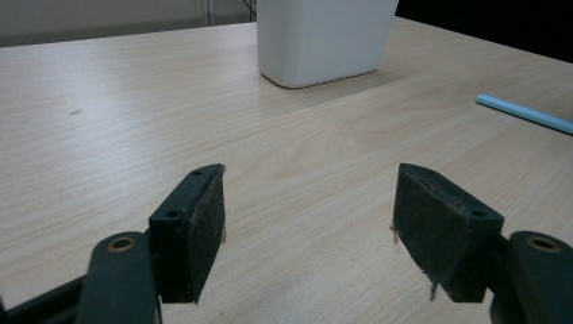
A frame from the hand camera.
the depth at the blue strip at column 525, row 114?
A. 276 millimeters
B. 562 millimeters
A
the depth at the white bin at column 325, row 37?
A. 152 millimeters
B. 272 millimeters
B
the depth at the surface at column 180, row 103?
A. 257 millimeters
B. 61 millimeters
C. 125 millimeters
A
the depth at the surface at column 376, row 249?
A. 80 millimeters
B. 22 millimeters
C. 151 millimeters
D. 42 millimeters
C
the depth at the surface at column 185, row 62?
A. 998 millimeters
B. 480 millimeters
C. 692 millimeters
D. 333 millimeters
D
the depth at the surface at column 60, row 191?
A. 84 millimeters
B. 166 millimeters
B
